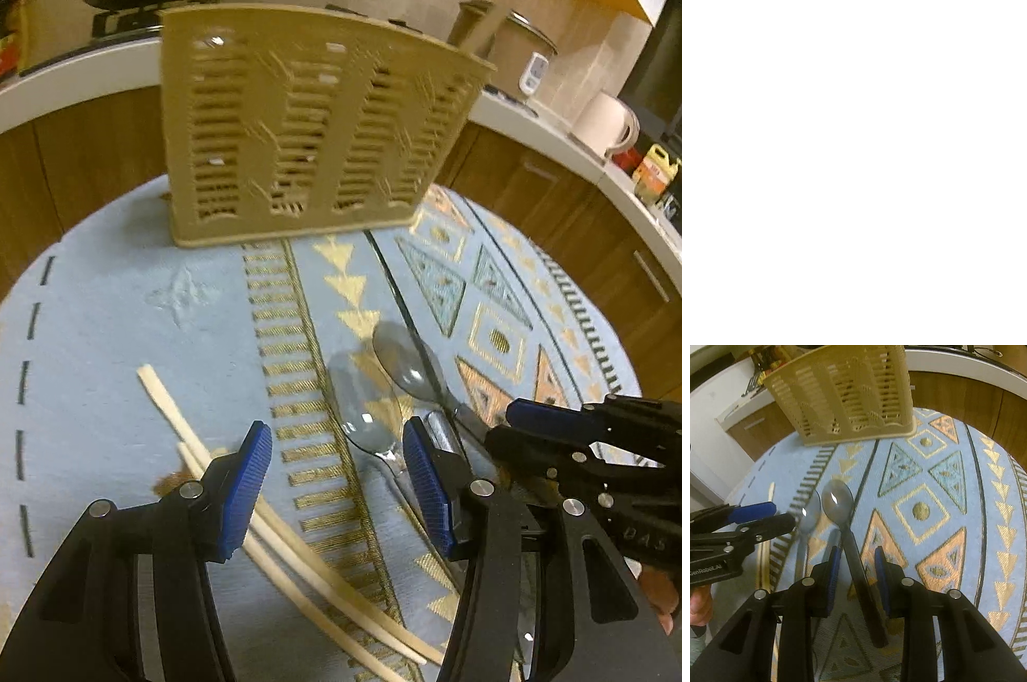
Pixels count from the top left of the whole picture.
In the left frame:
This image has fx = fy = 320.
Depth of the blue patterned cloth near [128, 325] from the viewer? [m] Roughly 0.146 meters from the viewpoint.
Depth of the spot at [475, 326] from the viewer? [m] Roughly 0.204 meters from the viewpoint.
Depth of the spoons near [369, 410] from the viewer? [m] Roughly 0.156 meters from the viewpoint.
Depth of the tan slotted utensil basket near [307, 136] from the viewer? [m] Roughly 0.144 meters from the viewpoint.
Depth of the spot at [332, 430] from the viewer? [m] Roughly 0.146 meters from the viewpoint.
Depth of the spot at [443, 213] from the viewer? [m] Roughly 0.268 meters from the viewpoint.
